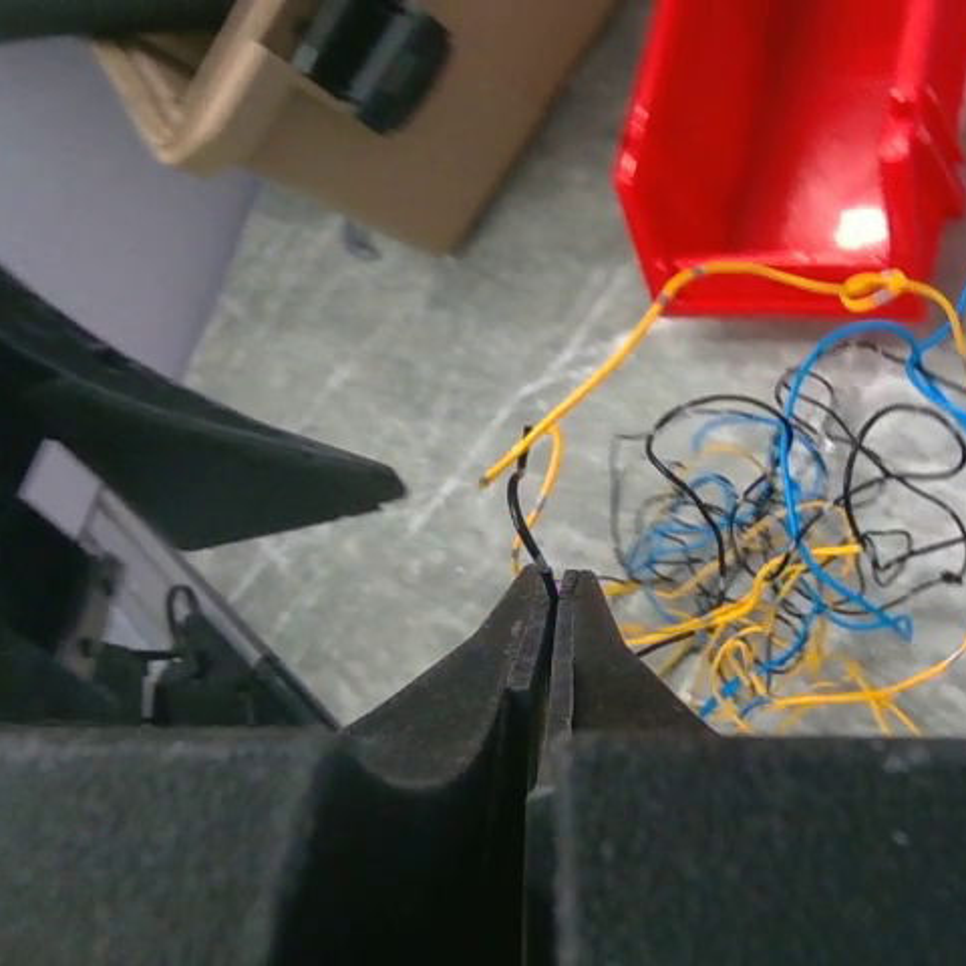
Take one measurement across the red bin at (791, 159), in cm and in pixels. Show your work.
True span ~ 12.8 cm
Opposite edges: (622, 145), (958, 145)
Apparent span = 958 - 622 = 336 px
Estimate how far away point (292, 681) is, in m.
0.535
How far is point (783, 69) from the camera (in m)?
0.412
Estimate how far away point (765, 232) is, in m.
0.402
